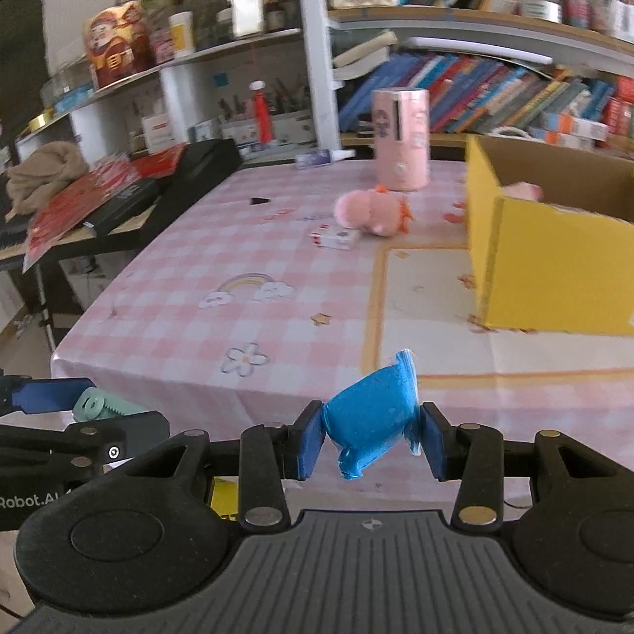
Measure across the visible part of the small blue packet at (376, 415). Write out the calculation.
Actual span ≈ 3.6 cm
Endpoints: (328, 436), (418, 398)
Span in pixels = √((418 − 328)² + (436 − 398)²) = 98 px
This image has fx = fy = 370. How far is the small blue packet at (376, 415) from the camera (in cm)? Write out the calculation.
Depth = focal length × actual span / span in pixels = 370 × 3.6 / 98 = 13.6 cm
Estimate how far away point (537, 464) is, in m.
0.078
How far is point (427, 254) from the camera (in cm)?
39.9
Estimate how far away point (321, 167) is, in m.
0.686
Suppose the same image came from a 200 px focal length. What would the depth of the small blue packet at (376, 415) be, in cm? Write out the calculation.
Depth = focal length × actual span / span in pixels = 200 × 3.6 / 98 = 7.3 cm
